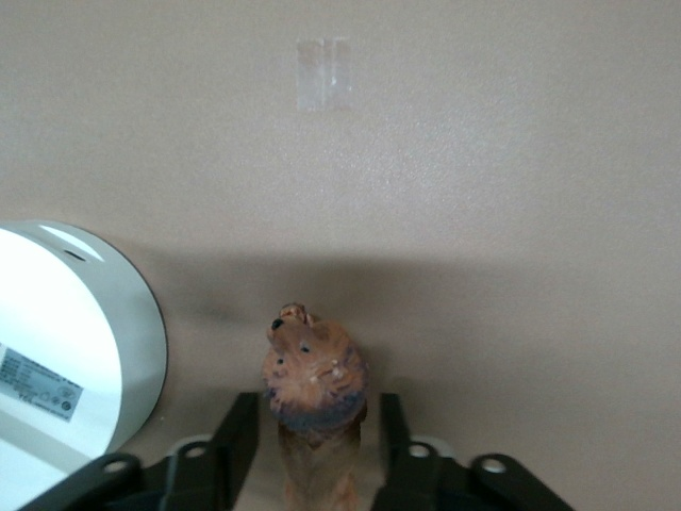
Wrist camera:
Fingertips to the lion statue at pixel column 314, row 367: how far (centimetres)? About 5.5 cm straight-line.
